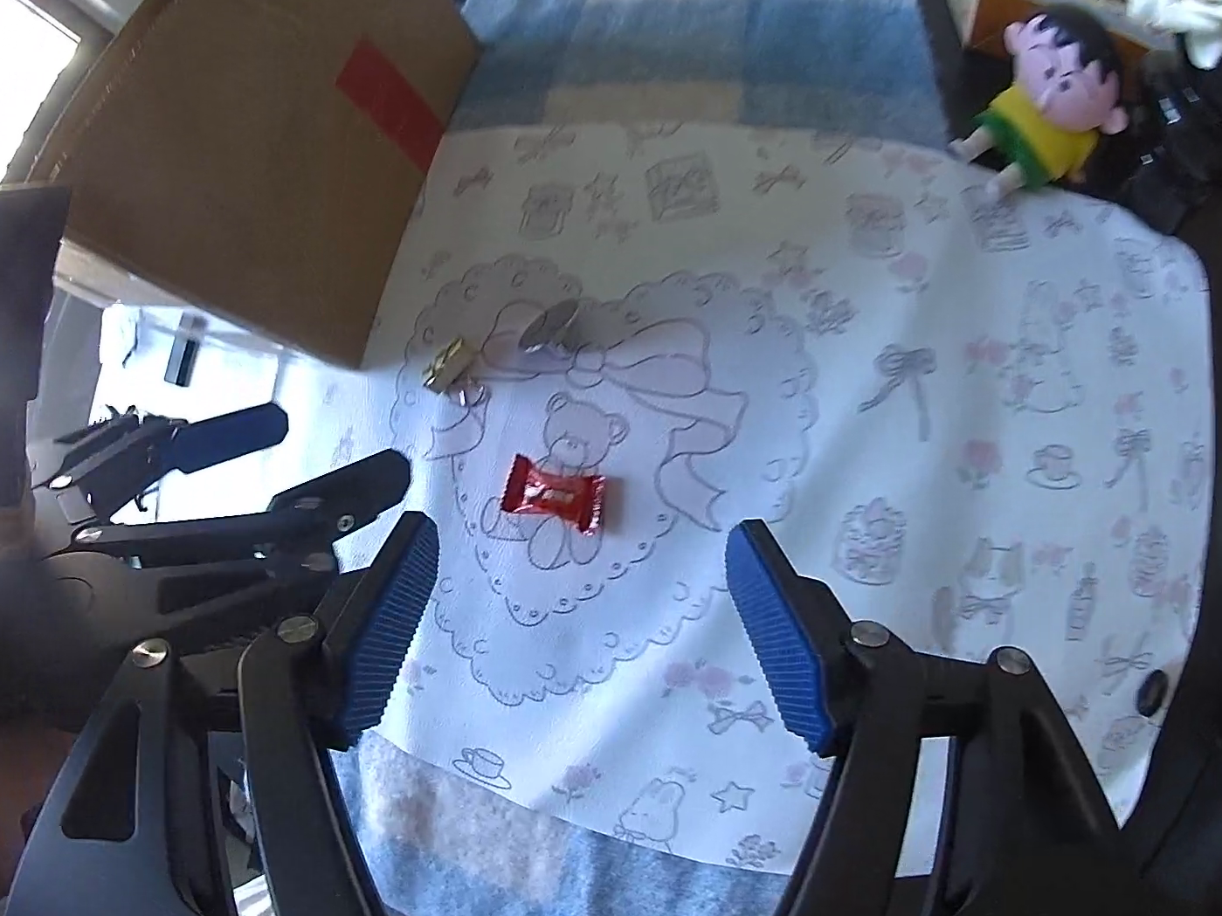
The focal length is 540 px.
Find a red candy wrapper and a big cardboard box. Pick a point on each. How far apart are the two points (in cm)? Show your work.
Red candy wrapper: at (558, 494), depth ≈ 24.7 cm
Big cardboard box: at (269, 123), depth ≈ 21.9 cm
Gap in the image plane ≈ 23.7 cm
Depth gap = 24.7 − 21.9 = 2.8 cm
Straight-line distance = √(gap in the image plane² + depth gap²) = √(23.7² + 2.8²) = 23.9 cm
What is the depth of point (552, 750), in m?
0.227
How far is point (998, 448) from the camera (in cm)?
20.0
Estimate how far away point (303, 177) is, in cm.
25.0
